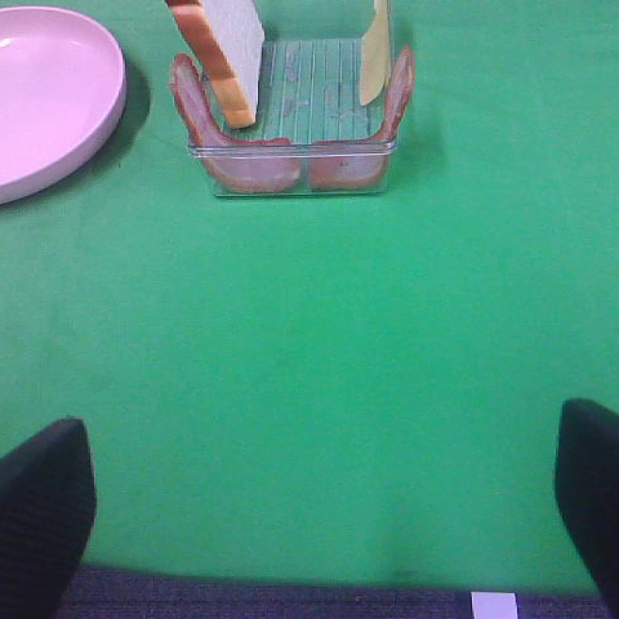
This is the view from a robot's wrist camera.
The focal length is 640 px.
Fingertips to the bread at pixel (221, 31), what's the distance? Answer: approx. 37.1 cm
